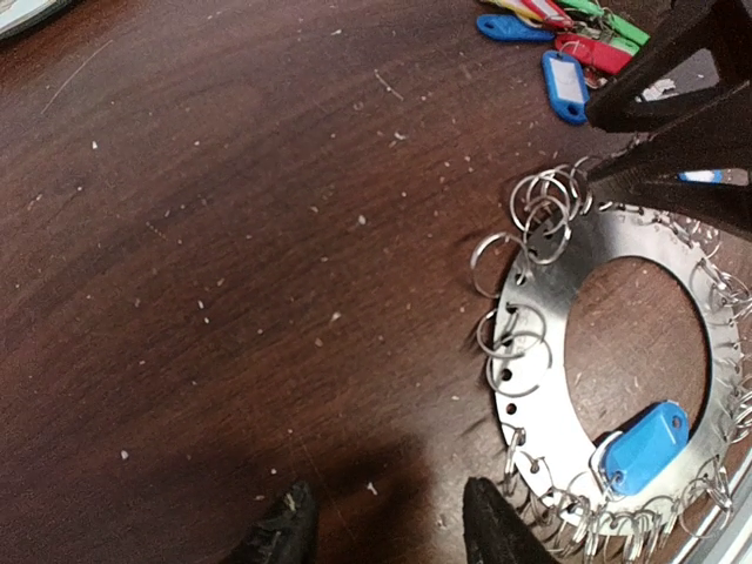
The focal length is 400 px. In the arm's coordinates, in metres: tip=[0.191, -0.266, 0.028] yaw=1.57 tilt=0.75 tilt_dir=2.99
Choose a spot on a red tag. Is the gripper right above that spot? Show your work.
Red tag: pixel (609, 59)
Going straight down, the gripper lands at: (383, 482)
Error right in the image ~ 0.119 m
Error up in the image ~ 0.190 m
Image right, in the arm's axes = (cos(yaw), sin(yaw)) = (cos(1.57), sin(1.57)) = (0.001, 1.000)
Image up, in the arm's axes = (-sin(yaw), cos(yaw)) = (-1.000, 0.001)
Move = error right * image right + error up * image up = 0.119 * (0.001, 1.000) + 0.190 * (-1.000, 0.001) = (-0.190, 0.119) m
New position = tip + move = (0.191, -0.266) + (-0.190, 0.119) = (0.001, -0.147) m
Length of the move = sqrt((-0.190)**2 + 0.119**2) = 0.224 m
Lined up (within 0.02 m)? 0.224 >= 0.02, so no
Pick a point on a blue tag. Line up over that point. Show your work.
Blue tag: pixel (568, 94)
Going straight down, the gripper lands at: (383, 482)
Error right in the image ~ 0.088 m
Error up in the image ~ 0.161 m
Image right, in the arm's axes = (cos(yaw), sin(yaw)) = (cos(1.57), sin(1.57)) = (0.001, 1.000)
Image up, in the arm's axes = (-sin(yaw), cos(yaw)) = (-1.000, 0.001)
Move = error right * image right + error up * image up = 0.088 * (0.001, 1.000) + 0.161 * (-1.000, 0.001) = (-0.161, 0.088) m
New position = tip + move = (0.191, -0.266) + (-0.161, 0.088) = (0.030, -0.178) m
Length of the move = sqrt((-0.161)**2 + 0.088**2) = 0.183 m
Already lined up (within 0.02 m)? 0.183 >= 0.02, so no
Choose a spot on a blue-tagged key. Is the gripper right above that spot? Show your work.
Blue-tagged key: pixel (643, 451)
Going straight down, the gripper lands at: (383, 482)
Error right in the image ~ 0.097 m
Error up in the image ~ 0.000 m
Image right, in the arm's axes = (cos(yaw), sin(yaw)) = (cos(1.57), sin(1.57)) = (0.001, 1.000)
Image up, in the arm's axes = (-sin(yaw), cos(yaw)) = (-1.000, 0.001)
Move = error right * image right + error up * image up = 0.097 * (0.001, 1.000) + 0.000 * (-1.000, 0.001) = (0.000, 0.097) m
New position = tip + move = (0.191, -0.266) + (0.000, 0.097) = (0.191, -0.169) m
Length of the move = sqrt(0.000**2 + 0.097**2) = 0.097 m
Lined up (within 0.02 m)? 0.097 >= 0.02, so no
